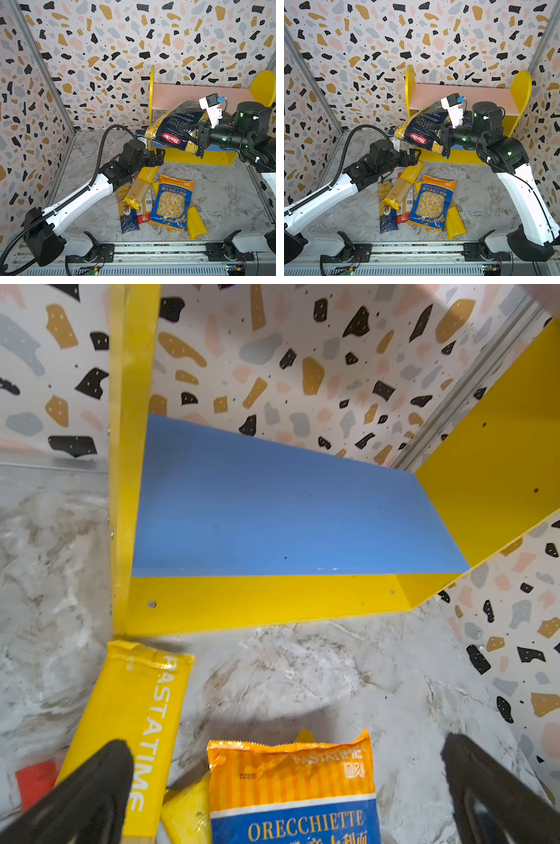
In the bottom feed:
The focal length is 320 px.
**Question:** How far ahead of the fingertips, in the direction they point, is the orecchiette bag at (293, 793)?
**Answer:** roughly 11.9 cm

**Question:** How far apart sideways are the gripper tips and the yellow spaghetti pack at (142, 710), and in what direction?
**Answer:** 13.8 cm left

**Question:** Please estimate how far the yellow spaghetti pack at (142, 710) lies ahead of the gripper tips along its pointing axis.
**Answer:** roughly 15.7 cm

